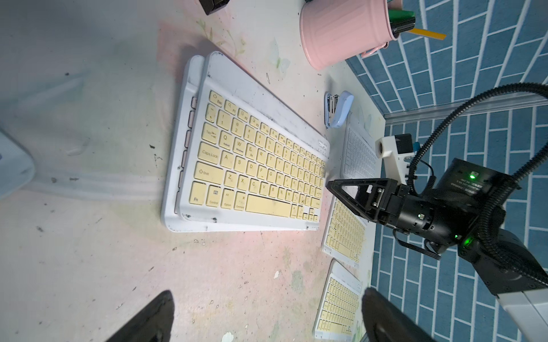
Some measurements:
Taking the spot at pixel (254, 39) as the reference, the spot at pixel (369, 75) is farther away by 286 millimeters.
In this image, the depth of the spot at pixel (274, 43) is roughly 254 millimeters.
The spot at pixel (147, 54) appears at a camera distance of 152 millimeters.
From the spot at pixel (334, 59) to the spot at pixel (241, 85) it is 195 millimeters.
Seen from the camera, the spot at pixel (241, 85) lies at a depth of 196 millimeters.
